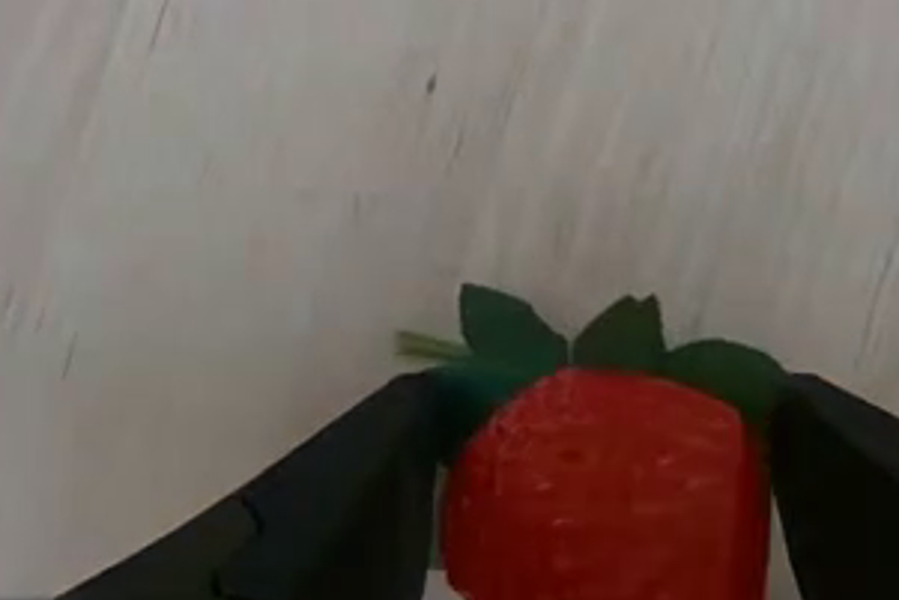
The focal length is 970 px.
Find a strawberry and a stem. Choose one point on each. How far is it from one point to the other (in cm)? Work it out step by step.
Strawberry: at (607, 488), depth ≈ 8.7 cm
Stem: at (419, 347), depth ≈ 10.5 cm
Offset across the image ≈ 2.1 cm
Depth offset = 10.5 - 8.7 = 1.8 cm
Straight-line distance = sqrt(offset across the image^2 + depth offset^2) = sqrt(2.1^2 + 1.8^2) = 2.8 cm
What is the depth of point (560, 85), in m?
0.11
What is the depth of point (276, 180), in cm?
10.5
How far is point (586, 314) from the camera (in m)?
0.10
